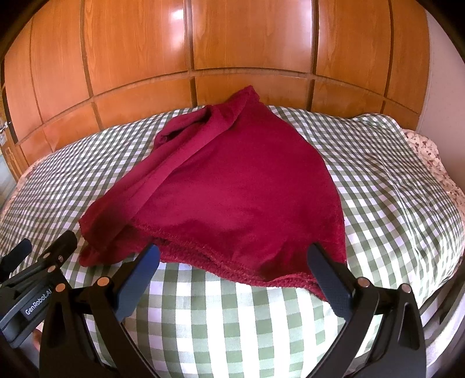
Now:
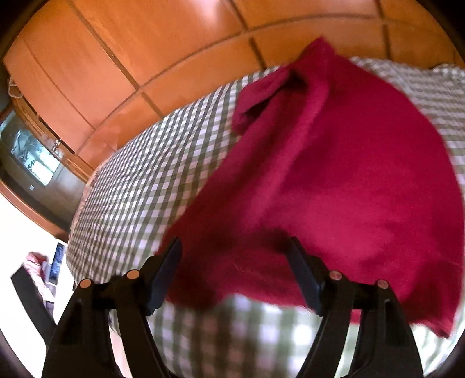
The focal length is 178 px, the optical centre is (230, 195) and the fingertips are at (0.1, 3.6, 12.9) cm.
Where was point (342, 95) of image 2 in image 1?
[239, 129]
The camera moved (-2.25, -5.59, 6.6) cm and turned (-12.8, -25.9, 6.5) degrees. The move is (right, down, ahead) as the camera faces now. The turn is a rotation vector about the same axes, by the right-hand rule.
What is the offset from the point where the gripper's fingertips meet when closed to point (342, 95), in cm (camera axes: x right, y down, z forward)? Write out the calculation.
In image 1: (239, 129)
Lens distortion: too large to triangulate
Depth by eye ~ 16.5 cm
Right of the camera ~ 13.9 cm
Down from the camera ~ -12.4 cm
Offset = (right, down, depth) - fingertips = (13.9, -12.4, 16.5) - (0.1, 3.6, 12.9) = (13.8, -16.0, 3.6) cm
Between the fingers? no
